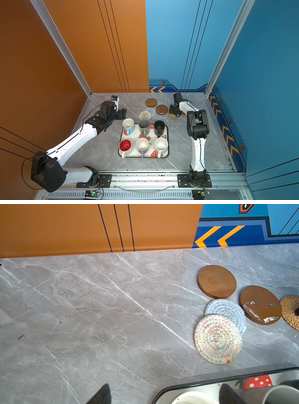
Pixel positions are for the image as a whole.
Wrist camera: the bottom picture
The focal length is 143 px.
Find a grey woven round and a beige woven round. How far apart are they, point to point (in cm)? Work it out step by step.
Grey woven round: pixel (225, 309), depth ~ 36.9 cm
Beige woven round: pixel (217, 339), depth ~ 32.3 cm
Offset across the image ~ 7.4 cm
Depth offset = 36.9 - 32.3 = 4.6 cm
Distance = sqrt(offset across the image**2 + depth offset**2) = sqrt(7.4**2 + 4.6**2) = 8.7 cm
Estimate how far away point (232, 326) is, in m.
0.336
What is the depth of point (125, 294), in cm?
37.5
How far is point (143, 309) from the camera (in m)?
0.357
